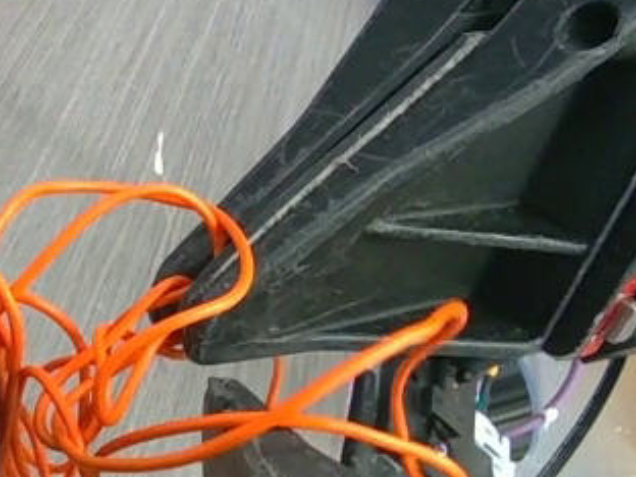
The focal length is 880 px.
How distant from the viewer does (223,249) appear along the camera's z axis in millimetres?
146

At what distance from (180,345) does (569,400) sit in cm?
52.8

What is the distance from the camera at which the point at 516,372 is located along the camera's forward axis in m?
0.57

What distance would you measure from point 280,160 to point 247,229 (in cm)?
1.4

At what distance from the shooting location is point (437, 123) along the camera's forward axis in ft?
0.50

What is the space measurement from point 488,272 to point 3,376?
3.93 inches

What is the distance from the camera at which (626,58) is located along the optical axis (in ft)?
0.54

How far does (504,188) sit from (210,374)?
9.39 inches

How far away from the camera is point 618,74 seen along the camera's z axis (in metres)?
0.17

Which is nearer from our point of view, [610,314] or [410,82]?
[410,82]

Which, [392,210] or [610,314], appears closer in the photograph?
[392,210]

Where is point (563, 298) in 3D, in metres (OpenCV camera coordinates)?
(0.046, 0.012, 0.183)

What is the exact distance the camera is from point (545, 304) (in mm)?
185

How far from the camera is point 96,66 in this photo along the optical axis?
417mm

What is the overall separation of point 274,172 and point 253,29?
1.320 ft

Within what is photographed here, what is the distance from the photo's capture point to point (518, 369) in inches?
22.52

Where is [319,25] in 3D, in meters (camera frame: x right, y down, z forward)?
(-0.002, -0.140, 0.601)

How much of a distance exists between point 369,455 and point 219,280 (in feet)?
1.08

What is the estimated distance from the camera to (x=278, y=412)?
12.1 cm

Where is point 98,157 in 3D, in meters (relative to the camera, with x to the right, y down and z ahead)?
(-0.099, -0.037, 0.393)
